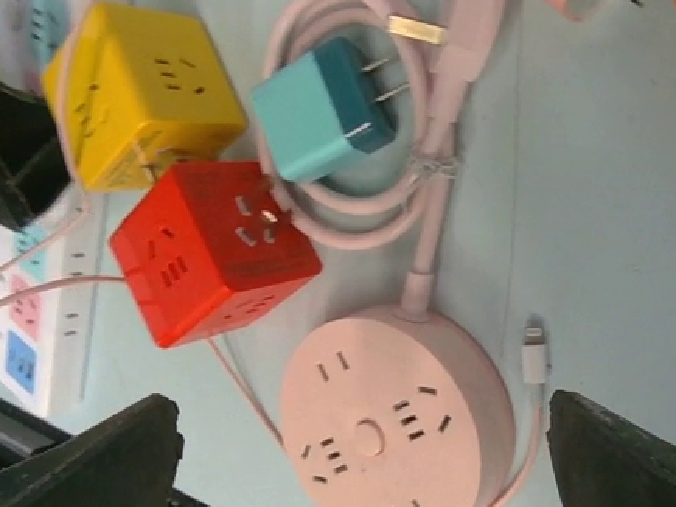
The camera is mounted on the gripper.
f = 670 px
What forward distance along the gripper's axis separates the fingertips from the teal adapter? 136 millimetres
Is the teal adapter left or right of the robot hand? left
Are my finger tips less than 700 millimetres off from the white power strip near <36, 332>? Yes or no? yes
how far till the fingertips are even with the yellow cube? 159 millimetres
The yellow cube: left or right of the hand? left
